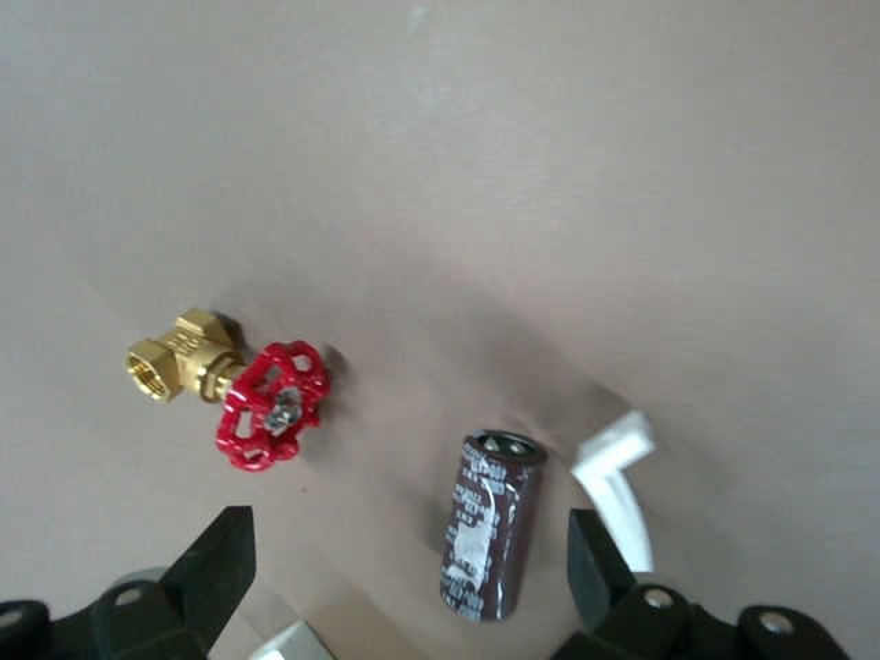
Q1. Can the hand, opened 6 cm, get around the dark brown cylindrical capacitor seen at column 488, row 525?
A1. yes

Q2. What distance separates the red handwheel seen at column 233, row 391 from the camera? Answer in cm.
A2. approximately 17.9 cm

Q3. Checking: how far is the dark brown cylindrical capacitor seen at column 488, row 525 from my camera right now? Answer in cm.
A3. approximately 18.1 cm

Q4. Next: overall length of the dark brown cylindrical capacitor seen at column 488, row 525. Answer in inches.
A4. approximately 2.6 in

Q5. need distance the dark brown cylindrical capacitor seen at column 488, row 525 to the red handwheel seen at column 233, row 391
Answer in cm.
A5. approximately 9.8 cm

